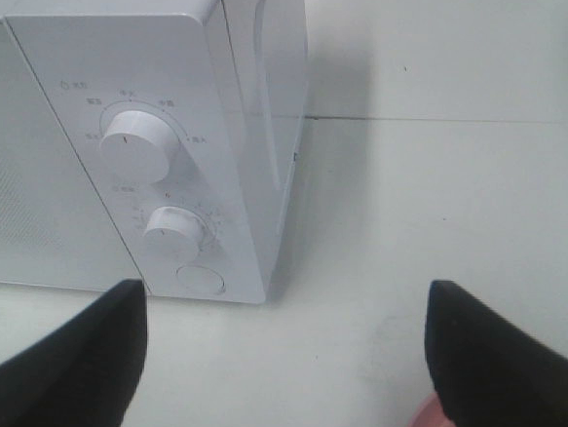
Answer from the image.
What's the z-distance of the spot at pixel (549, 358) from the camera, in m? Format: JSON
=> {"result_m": 0.086}
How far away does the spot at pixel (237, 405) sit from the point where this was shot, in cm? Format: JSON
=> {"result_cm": 34.7}
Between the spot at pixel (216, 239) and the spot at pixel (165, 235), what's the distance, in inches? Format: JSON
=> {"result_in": 1.5}
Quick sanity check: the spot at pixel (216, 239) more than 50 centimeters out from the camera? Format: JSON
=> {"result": false}
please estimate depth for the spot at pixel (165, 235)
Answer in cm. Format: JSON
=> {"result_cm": 29.8}
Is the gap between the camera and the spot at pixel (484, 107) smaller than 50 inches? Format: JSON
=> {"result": true}
